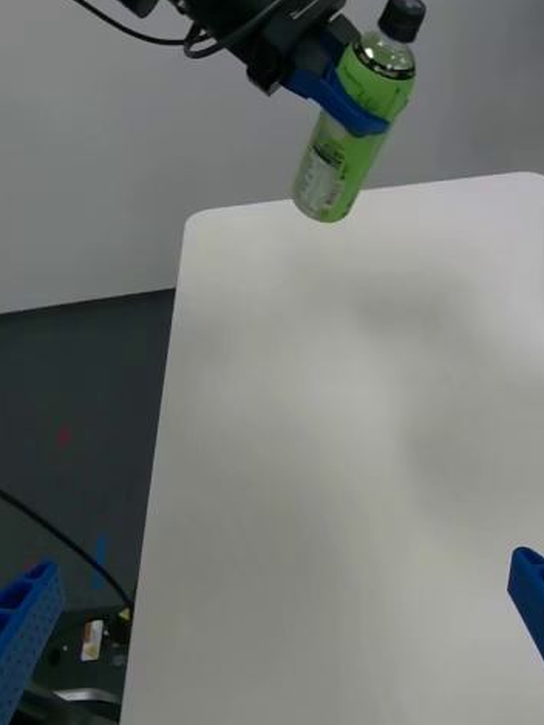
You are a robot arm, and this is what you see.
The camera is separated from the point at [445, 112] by 174.0 cm.
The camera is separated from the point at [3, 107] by 159.2 cm.
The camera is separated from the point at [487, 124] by 177.9 cm.
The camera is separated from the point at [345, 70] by 41.1 cm.
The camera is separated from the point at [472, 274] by 78.0 cm.
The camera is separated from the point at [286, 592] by 48.0 cm.
